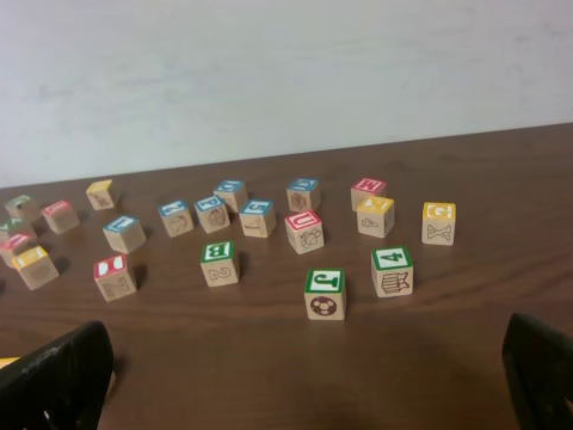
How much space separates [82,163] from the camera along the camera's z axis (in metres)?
0.659

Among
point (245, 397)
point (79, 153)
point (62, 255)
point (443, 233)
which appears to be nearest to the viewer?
point (245, 397)

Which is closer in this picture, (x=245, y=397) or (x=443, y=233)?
(x=245, y=397)

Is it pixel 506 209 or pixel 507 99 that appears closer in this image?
pixel 506 209

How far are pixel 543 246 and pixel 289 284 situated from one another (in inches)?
9.46

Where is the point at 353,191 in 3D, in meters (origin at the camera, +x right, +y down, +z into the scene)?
(0.076, -0.026, 0.435)

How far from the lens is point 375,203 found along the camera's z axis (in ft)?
1.311

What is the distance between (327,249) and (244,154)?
0.955 feet

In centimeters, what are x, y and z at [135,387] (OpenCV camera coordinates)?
(-11.4, 13.0, 29.5)

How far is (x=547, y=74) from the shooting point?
21.37 inches

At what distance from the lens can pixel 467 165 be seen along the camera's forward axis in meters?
0.508

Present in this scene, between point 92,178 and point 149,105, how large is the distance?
0.173 meters

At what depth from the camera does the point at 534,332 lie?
0.080m

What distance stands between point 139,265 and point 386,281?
0.264 m

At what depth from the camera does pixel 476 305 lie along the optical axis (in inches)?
12.09

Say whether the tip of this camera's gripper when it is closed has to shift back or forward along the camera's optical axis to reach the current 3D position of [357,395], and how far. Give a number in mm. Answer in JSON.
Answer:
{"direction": "forward", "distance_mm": 164}

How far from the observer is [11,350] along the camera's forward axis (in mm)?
348

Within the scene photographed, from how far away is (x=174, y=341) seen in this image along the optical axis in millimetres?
327

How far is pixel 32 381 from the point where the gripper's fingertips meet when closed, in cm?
5.4

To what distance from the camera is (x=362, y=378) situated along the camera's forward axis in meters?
0.270

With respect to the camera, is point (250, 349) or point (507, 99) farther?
point (507, 99)

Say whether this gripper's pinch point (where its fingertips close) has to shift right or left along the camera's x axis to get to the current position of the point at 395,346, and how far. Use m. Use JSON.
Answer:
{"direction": "right", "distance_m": 0.079}

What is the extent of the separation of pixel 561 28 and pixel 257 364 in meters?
0.585

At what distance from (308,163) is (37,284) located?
14.74 inches

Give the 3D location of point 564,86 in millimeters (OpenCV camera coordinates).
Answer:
(408, -189, 549)

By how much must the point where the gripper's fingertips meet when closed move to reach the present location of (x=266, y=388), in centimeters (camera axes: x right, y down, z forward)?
(-1.7, 8.9, 18.0)

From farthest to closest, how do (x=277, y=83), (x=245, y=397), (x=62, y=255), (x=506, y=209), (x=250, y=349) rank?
(x=277, y=83), (x=62, y=255), (x=506, y=209), (x=250, y=349), (x=245, y=397)
